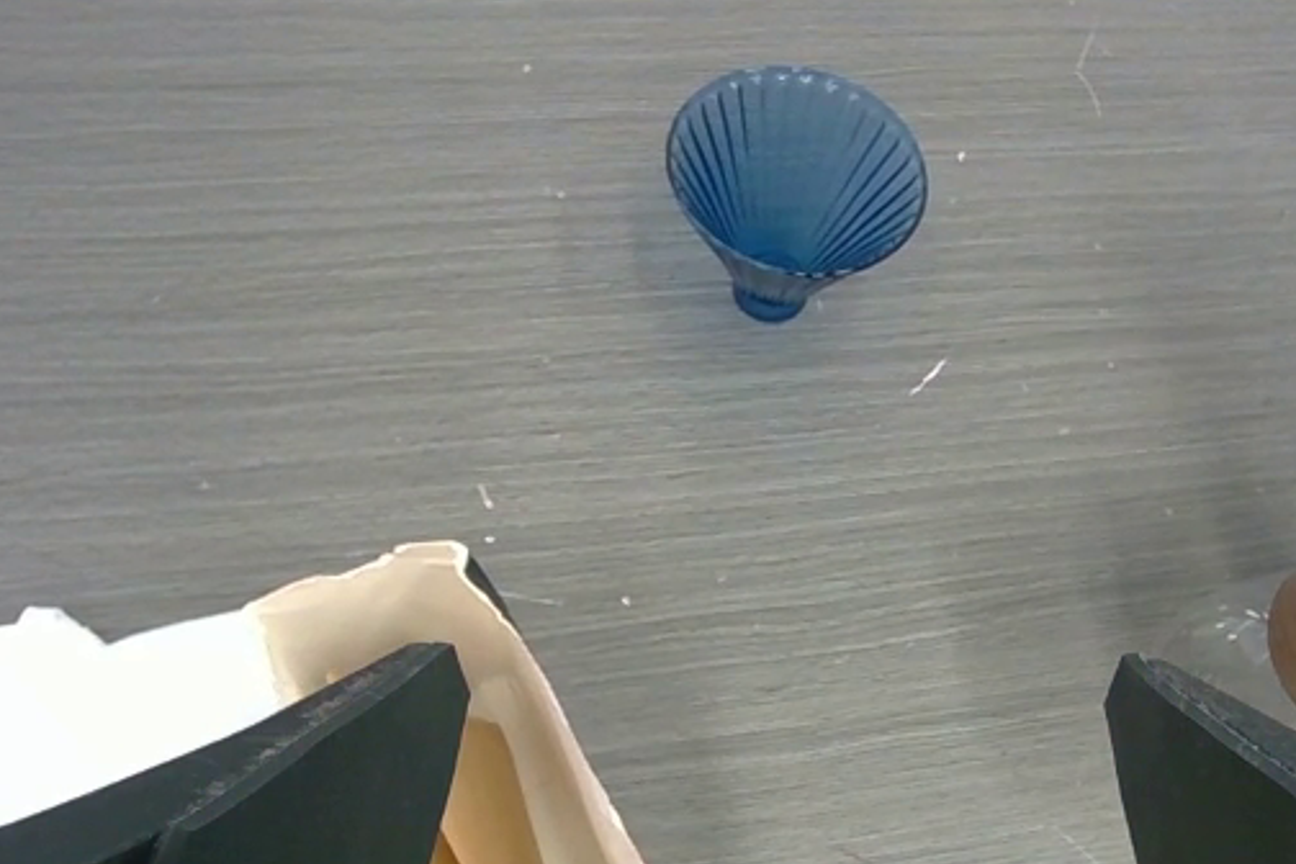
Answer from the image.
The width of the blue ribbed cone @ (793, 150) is 8.7 cm.
